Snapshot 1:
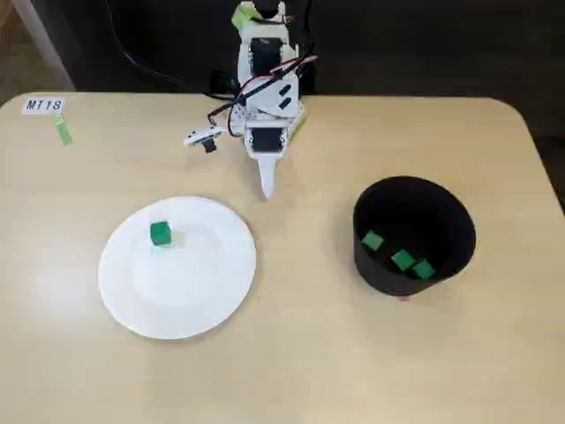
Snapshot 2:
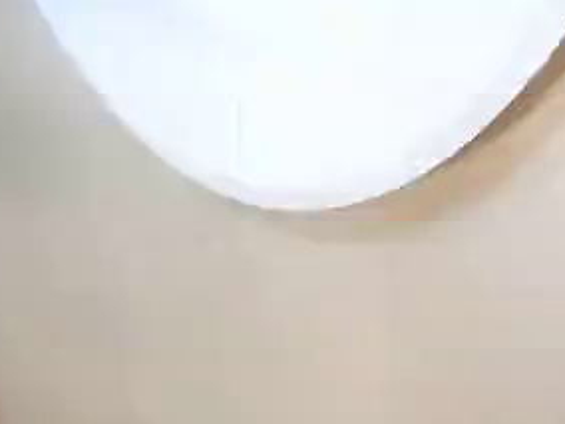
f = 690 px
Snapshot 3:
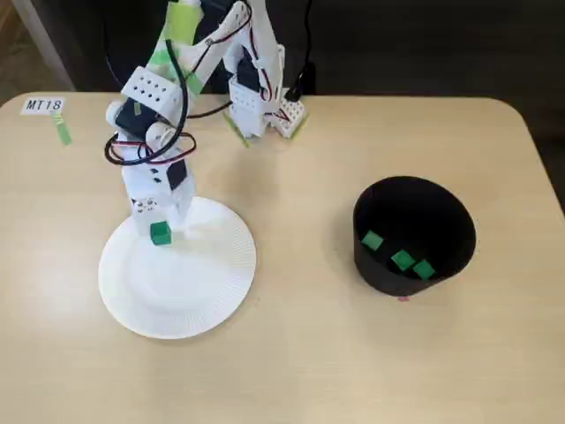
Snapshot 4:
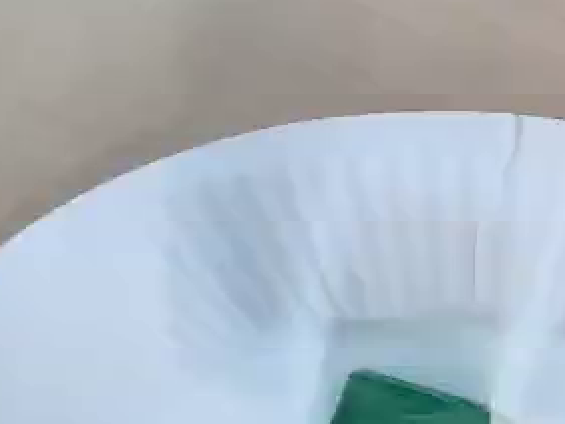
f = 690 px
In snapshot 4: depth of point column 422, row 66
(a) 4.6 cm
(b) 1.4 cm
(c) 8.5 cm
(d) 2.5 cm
(c)
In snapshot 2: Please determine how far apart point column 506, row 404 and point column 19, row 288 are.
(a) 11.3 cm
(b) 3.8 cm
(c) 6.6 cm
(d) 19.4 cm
(d)
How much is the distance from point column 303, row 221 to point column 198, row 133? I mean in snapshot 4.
1.9 cm
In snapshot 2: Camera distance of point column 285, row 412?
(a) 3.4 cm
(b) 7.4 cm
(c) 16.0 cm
(c)
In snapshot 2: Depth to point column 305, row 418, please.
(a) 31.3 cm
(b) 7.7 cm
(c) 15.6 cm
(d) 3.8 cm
(c)
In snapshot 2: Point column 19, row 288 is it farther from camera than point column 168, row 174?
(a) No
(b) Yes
(b)
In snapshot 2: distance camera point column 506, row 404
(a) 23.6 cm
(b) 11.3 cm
(b)
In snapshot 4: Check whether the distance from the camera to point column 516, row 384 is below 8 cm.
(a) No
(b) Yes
(a)
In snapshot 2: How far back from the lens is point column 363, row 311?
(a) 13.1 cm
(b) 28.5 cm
(a)
